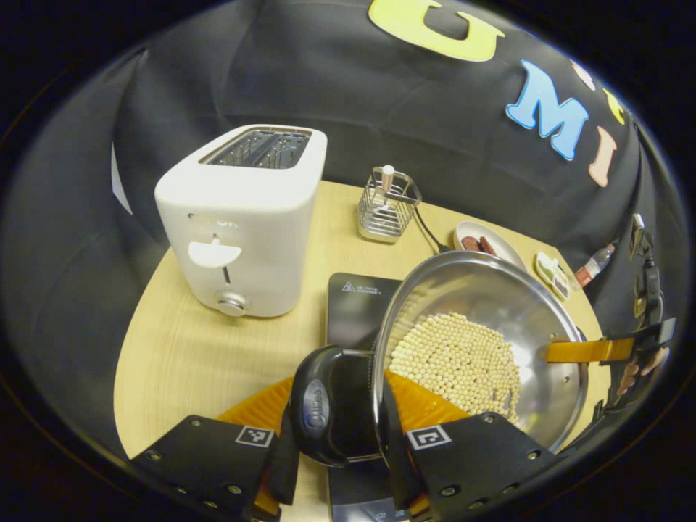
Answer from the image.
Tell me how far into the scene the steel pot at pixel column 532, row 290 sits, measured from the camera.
210 mm
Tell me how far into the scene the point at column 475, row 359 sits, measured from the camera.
207 mm
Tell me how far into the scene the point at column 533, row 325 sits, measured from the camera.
217 mm
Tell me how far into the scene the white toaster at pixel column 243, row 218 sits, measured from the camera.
126 mm
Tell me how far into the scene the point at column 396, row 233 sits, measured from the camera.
380 mm
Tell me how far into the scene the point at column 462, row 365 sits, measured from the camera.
198 mm
